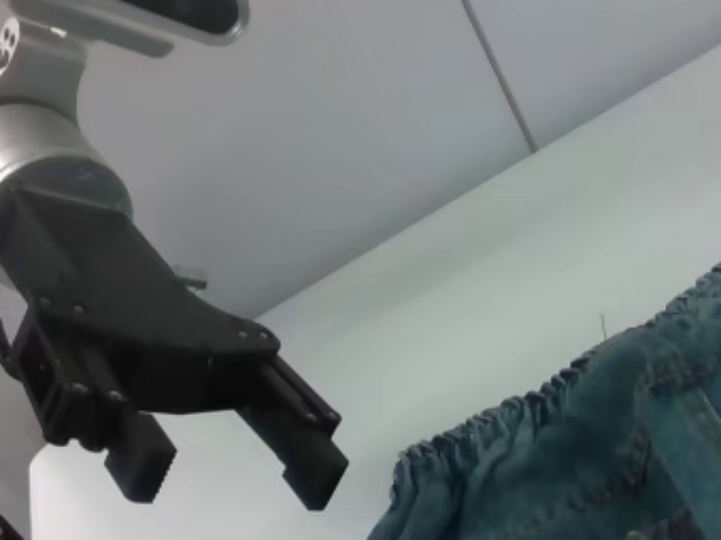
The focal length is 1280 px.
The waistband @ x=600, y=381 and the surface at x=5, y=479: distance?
Just about 50.2 in.
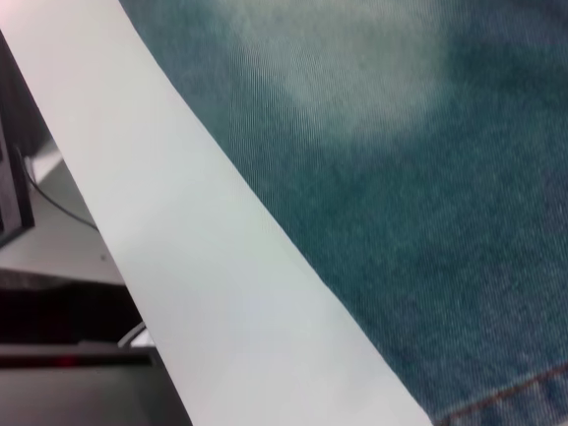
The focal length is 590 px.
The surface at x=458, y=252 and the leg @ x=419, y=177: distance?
Just about 1.3 in.
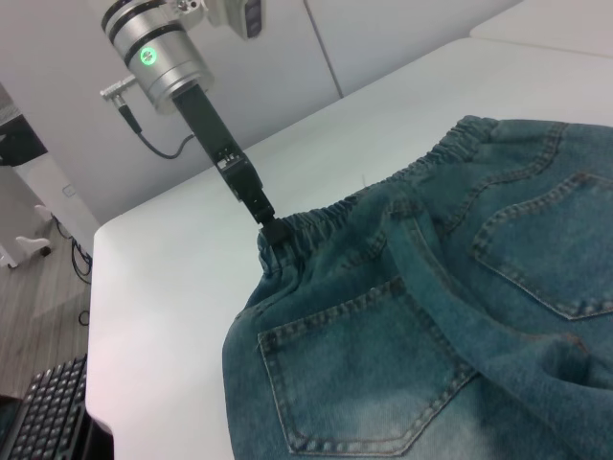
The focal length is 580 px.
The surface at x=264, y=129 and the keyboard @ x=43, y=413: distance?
Just about 18.3 in.
